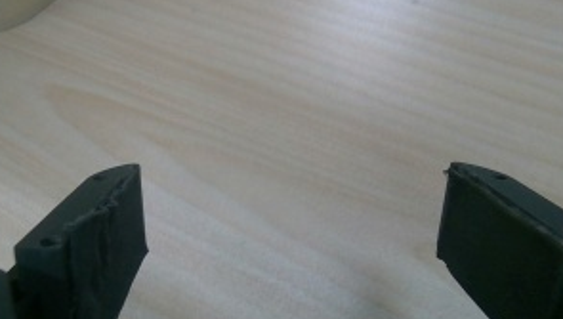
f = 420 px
Relative to the camera, the surface at (226,281) sits at a depth of 12.6 cm.
distance from the surface at (35,174) to the surface at (539,209) is roughly 14.6 cm
The distance from the camera to the surface at (35,174) is 13.9 cm.
Of the two, the surface at (254,42) and the surface at (369,170), the one nearest the camera is the surface at (369,170).
